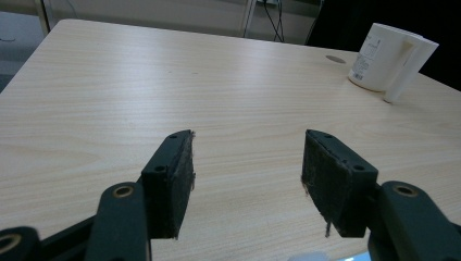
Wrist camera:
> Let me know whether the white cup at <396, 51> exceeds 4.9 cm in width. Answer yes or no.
Yes.
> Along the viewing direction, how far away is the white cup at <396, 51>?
~361 mm.
